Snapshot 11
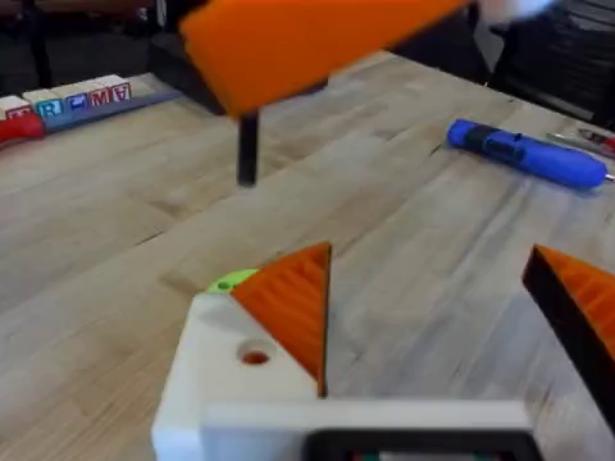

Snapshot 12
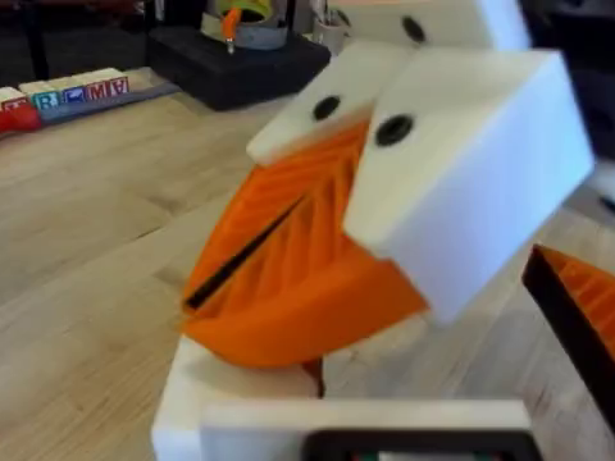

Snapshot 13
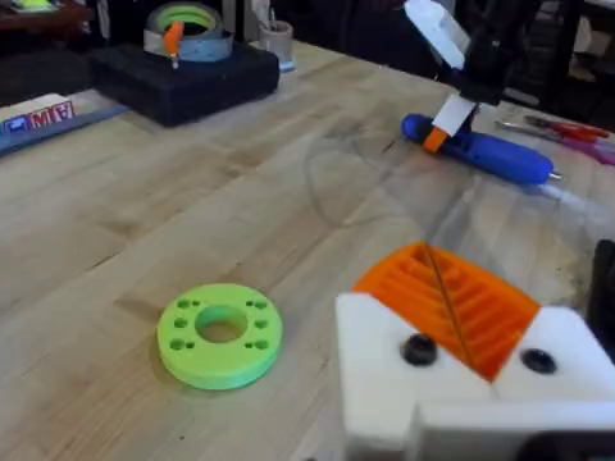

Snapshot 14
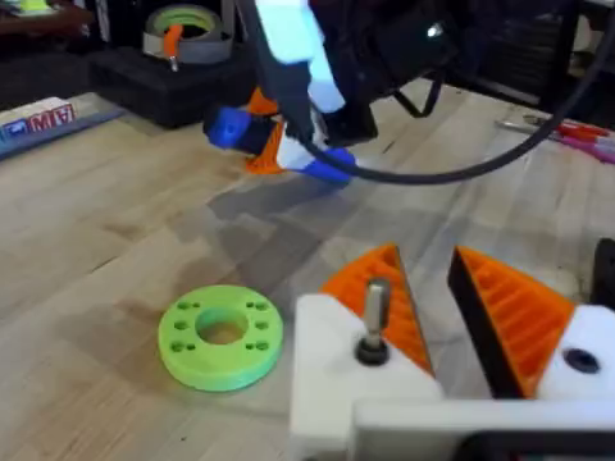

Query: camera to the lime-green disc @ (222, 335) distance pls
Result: 35.2 centimeters
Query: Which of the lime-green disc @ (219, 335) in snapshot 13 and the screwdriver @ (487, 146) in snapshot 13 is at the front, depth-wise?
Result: the lime-green disc
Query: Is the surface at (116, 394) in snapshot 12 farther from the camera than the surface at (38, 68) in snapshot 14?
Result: no
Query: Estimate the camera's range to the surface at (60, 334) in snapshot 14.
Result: 34.3 centimeters
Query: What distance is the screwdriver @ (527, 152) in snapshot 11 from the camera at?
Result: 60.9 centimeters
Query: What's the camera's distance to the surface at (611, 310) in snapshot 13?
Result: 40.2 centimeters
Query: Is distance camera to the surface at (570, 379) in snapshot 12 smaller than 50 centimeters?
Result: yes
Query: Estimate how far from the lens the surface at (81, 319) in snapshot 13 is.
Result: 35.3 centimeters
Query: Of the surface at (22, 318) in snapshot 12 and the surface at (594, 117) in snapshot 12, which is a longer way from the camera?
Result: the surface at (22, 318) in snapshot 12
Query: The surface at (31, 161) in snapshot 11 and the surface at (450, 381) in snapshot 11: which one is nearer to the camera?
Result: the surface at (450, 381) in snapshot 11
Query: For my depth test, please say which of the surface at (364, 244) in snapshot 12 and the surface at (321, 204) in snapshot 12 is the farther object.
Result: the surface at (321, 204) in snapshot 12
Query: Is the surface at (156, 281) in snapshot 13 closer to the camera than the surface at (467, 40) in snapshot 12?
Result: no
